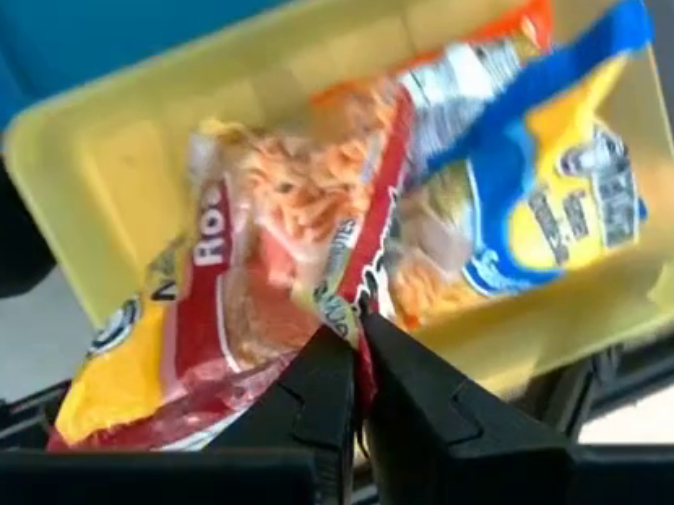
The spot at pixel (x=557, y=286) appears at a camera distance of 28.9 centimeters.
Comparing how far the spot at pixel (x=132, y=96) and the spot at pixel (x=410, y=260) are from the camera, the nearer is the spot at pixel (x=410, y=260).
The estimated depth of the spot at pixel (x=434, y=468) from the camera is 6.1 centimeters.
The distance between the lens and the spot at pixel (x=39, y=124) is 20.2 centimeters.
